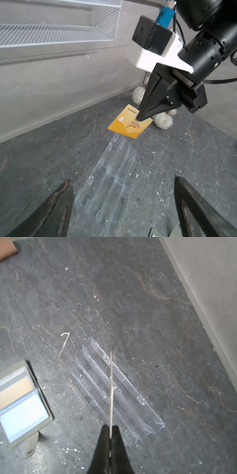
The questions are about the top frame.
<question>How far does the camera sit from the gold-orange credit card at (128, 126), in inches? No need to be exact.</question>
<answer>10 in, roughly.</answer>
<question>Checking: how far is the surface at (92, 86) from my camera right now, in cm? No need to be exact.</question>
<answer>Roughly 62 cm from the viewpoint.</answer>
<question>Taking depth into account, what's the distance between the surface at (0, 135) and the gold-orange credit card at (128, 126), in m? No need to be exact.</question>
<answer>Around 0.45 m, point to point.</answer>
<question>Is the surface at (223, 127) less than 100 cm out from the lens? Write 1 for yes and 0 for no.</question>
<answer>1</answer>
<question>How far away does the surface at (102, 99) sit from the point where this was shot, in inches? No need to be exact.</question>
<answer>Estimated at 27 in.</answer>
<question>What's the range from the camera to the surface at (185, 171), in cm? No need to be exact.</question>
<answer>Looks like 45 cm.</answer>
